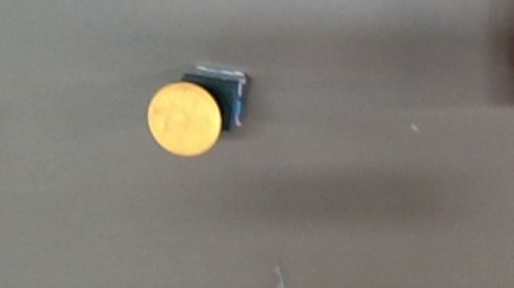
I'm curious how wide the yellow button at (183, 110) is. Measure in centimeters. 3.8
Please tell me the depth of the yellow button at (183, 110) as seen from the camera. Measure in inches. 14.2
